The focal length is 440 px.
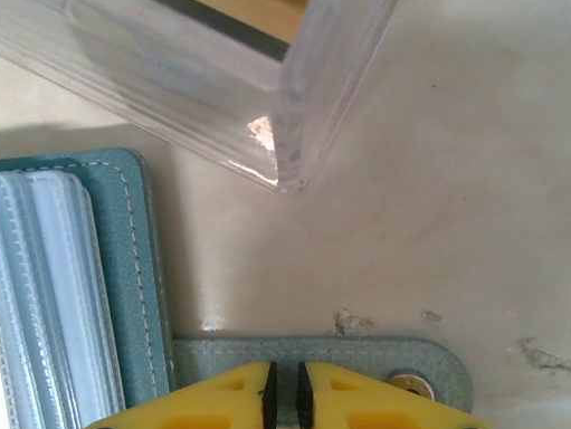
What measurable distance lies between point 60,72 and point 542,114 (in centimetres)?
9.4

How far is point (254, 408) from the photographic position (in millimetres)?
70

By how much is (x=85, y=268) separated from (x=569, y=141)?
0.092 meters

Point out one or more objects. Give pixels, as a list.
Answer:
- clear tray [320,78]

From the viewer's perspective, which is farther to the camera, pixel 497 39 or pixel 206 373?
pixel 206 373

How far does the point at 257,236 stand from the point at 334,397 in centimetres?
3.4

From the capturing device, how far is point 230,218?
90 millimetres

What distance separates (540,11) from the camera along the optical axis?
7.4 cm

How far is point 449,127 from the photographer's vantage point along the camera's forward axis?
0.080 metres

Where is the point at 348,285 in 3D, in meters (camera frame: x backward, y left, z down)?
(-0.089, -0.013, 0.014)

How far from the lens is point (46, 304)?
0.085 meters

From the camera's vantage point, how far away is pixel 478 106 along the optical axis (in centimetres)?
7.9

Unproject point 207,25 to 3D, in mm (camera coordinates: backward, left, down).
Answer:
(-84, 15, -36)

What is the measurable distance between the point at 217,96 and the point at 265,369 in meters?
0.054

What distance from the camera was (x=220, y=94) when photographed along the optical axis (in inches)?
3.38

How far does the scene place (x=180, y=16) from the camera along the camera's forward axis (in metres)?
0.084
